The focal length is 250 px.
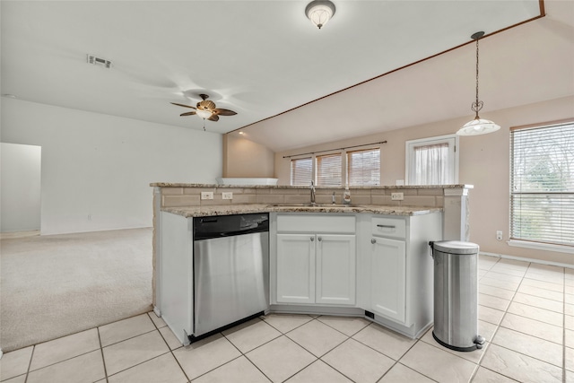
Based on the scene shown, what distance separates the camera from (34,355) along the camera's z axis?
1.58 m

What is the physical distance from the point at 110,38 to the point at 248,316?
11.6 ft

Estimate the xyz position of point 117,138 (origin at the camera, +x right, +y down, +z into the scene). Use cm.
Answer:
(-424, -133, 630)

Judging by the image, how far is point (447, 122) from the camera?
4.70 m

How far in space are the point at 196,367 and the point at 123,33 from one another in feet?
11.5

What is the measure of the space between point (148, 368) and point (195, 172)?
6658 millimetres

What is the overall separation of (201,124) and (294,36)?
15.9ft

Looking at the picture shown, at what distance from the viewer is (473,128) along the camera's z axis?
9.42ft

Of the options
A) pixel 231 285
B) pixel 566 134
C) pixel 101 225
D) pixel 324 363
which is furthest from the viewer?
pixel 101 225

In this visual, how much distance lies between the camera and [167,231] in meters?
1.93

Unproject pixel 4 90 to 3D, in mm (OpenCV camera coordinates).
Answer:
(-5264, -1885, 4676)

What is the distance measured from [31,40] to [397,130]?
609cm

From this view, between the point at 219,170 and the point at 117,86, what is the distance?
4.01 meters

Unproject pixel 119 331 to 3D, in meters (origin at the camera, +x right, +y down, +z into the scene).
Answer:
(-1.24, 1.04, 1.87)

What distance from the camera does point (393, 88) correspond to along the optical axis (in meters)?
4.39

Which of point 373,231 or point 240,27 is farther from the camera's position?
point 240,27

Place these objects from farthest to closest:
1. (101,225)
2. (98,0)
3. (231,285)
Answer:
(101,225) > (98,0) > (231,285)

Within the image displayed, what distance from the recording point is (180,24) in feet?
9.11

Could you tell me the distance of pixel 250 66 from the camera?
372cm

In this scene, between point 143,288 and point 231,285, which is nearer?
point 231,285

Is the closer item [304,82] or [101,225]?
[304,82]

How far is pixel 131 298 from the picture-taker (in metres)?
2.42

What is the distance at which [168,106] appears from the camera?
553 centimetres
